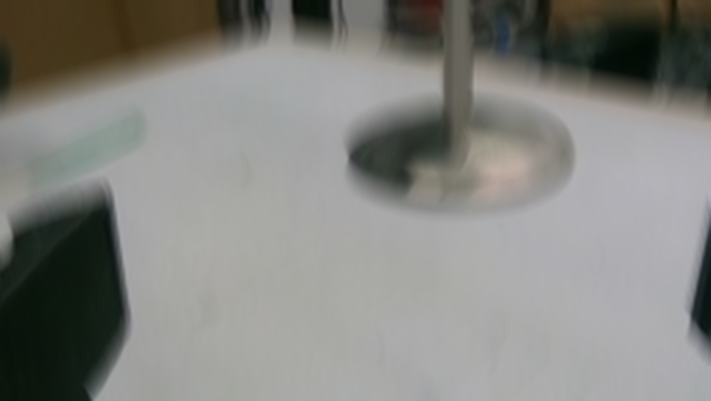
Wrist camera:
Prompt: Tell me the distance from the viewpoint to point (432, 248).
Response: Approx. 301 mm.

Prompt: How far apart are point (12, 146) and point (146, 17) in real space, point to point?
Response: Approx. 1087 mm.

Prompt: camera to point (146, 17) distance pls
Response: Approx. 1461 mm.

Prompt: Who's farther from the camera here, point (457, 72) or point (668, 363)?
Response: Point (457, 72).

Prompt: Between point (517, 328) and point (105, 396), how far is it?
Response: Approx. 165 mm.

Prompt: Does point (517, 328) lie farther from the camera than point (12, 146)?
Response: No.

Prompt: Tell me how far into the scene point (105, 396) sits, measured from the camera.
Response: Approx. 229 mm.

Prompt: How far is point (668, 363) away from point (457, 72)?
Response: Approx. 213 mm.

